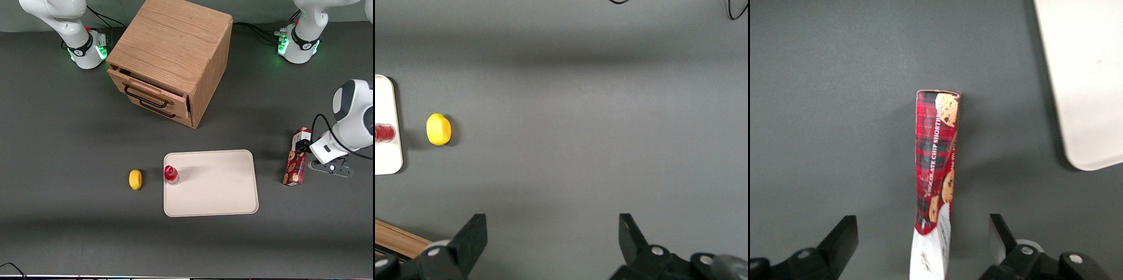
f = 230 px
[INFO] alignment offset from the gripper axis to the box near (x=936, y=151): Right: 1.1 cm / up: 3.6 cm
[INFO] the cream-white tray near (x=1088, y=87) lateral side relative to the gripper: Right
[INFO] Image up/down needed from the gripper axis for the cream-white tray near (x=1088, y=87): Up
